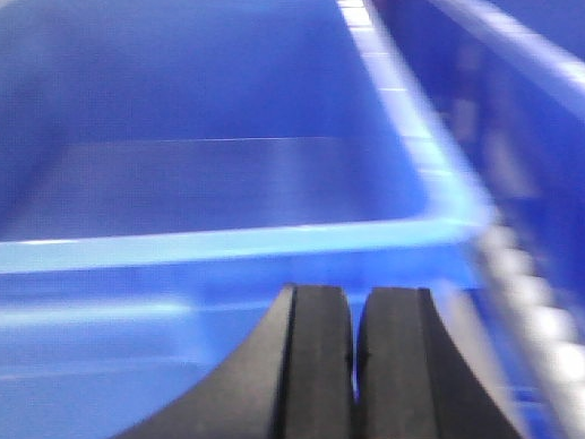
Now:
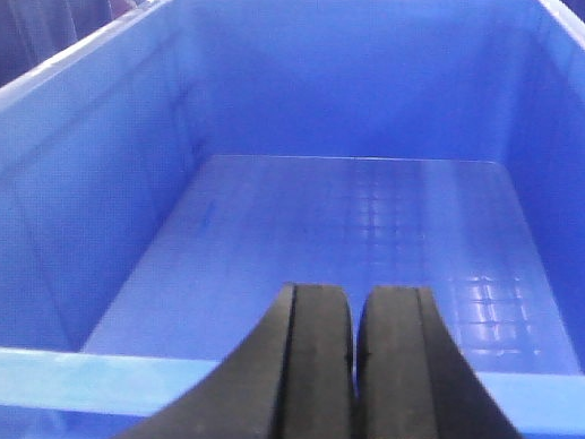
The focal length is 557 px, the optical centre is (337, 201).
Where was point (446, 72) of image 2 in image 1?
[277, 61]
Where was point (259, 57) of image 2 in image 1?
[107, 51]
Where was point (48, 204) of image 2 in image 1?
out of view
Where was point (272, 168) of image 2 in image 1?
[130, 152]
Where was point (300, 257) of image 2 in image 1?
[150, 225]
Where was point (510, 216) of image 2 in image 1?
[337, 180]
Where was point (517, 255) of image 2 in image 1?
[337, 209]
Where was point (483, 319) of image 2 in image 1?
hidden
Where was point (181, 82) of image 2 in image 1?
[29, 75]
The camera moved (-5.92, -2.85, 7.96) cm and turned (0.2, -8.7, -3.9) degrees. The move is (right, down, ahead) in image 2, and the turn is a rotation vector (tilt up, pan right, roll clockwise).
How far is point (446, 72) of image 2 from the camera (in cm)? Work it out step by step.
Match in image 1: (277, 61)
Lens distortion: small
Corrected for the turn = (277, 61) rotated by (-0.2, 8.7, 3.9) degrees = (371, 63)
Parallax in x = 371 − 446 = -75 px
Pixels from centre = 371 − 337 = 34 px
Depth = (focal length × move right − pixels from centre × move ahead) / parallax = (557 × (-5.92) − 34 × 7.96) / (-75) = (-3297.44 − 270.64) / (-75) = -3568.08 / (-75) = 47.6 cm
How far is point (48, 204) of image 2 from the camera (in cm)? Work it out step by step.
Match in image 1: out of view, so can't triangulate
Depth ≈ 29.1 cm
